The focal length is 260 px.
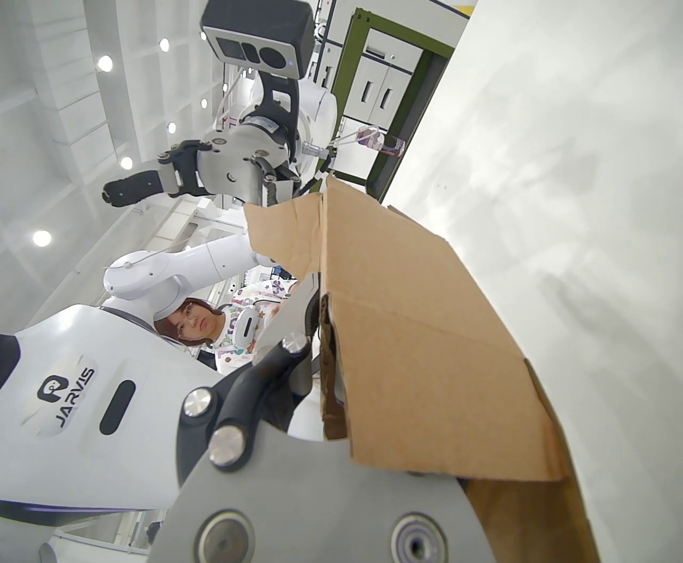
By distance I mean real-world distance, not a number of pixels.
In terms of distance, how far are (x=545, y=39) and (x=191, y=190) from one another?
0.384 m

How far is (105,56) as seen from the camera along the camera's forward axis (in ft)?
11.092

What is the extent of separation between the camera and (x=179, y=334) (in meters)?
0.892

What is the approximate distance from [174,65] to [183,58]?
33.7cm

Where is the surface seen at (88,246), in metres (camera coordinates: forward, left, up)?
(3.915, 4.051, 0.365)

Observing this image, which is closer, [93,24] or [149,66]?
[93,24]

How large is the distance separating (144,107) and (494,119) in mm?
5979

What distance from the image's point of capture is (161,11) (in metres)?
3.903

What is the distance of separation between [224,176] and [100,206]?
5460 millimetres

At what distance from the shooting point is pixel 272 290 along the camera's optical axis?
106.5 cm

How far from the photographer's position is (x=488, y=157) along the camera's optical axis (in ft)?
0.993

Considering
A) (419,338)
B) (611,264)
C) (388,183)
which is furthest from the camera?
(388,183)

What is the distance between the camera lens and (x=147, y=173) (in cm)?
17.9

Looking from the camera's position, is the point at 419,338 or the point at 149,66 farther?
the point at 149,66

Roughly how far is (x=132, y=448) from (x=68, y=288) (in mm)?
5017

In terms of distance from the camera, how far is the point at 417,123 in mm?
846

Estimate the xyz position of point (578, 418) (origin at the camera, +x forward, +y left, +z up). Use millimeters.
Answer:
(163, -170, -105)

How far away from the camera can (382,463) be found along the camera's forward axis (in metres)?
0.053

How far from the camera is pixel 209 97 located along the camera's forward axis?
5.791m

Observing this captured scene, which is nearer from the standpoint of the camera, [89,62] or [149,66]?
[89,62]

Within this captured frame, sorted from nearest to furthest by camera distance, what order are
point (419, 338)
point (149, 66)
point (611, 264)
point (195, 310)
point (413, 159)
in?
point (419, 338), point (611, 264), point (413, 159), point (195, 310), point (149, 66)

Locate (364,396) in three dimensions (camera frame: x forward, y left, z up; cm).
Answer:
(6.0, -0.7, -3.1)

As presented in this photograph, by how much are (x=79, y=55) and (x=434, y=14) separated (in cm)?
485.5
